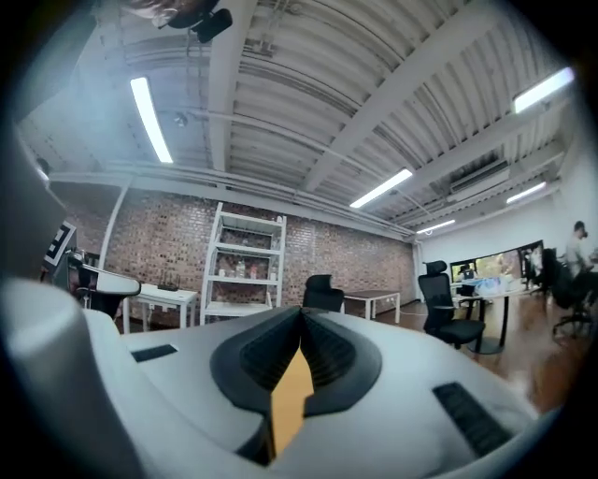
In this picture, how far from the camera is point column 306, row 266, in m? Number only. 2.77
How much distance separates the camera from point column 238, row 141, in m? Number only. 1.81
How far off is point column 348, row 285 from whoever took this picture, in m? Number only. 3.11
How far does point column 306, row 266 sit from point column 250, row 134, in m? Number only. 2.46
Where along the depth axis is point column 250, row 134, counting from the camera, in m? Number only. 1.71
